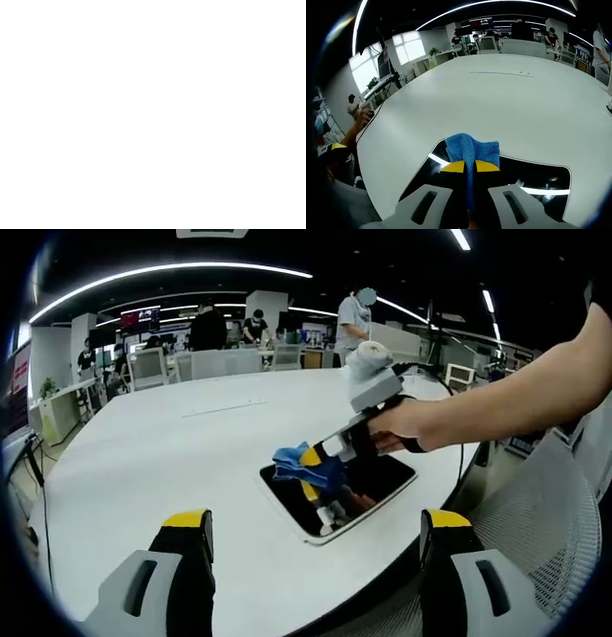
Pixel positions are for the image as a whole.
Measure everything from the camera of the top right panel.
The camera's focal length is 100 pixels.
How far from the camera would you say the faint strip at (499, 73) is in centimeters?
The depth of the faint strip at (499, 73) is 37.6 cm.
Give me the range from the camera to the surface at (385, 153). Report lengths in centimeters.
The distance between the lens and the surface at (385, 153) is 17.5 cm.
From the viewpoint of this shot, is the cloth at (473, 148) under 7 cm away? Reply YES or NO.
NO.
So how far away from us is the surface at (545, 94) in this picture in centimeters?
Measured from the camera, the surface at (545, 94) is 21.2 cm away.
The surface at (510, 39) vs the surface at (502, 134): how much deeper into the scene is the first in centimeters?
In this image, the surface at (510, 39) is behind the surface at (502, 134) by roughly 54.5 cm.
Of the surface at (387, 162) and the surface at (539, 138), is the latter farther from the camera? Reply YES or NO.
NO.
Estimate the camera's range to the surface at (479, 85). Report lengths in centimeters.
The surface at (479, 85) is at a depth of 31.0 cm.
